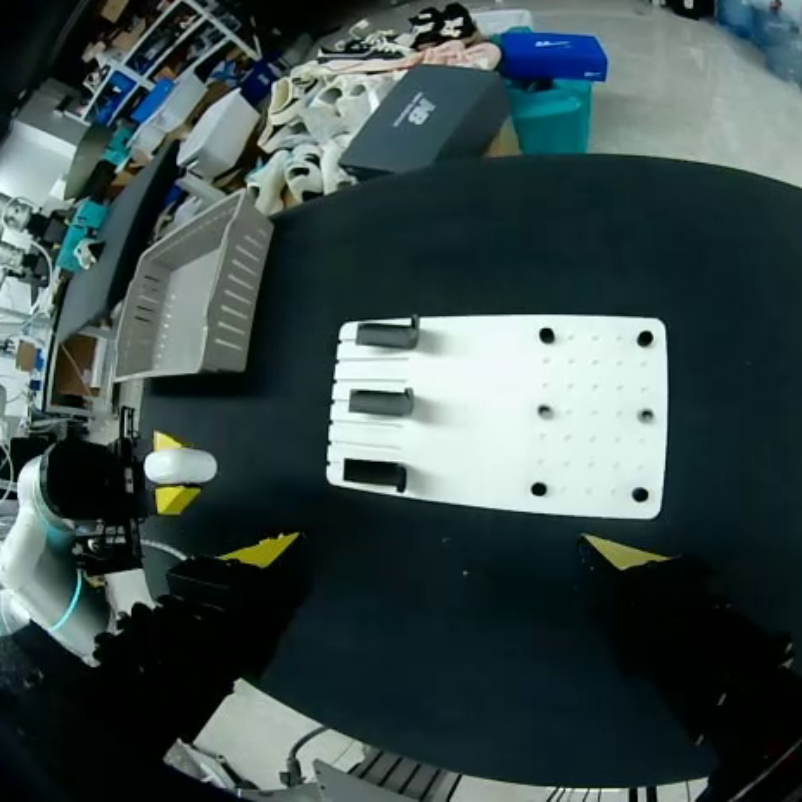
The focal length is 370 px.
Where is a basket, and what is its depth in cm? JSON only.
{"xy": [201, 284], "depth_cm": 48.0}
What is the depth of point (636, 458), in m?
0.250
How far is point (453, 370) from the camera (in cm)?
30.6
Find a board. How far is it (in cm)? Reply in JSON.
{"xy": [590, 413], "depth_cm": 26.5}
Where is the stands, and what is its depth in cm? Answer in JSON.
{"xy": [381, 403], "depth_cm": 29.7}
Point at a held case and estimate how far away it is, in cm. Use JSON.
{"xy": [178, 467], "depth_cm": 19.1}
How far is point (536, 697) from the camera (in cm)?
25.6
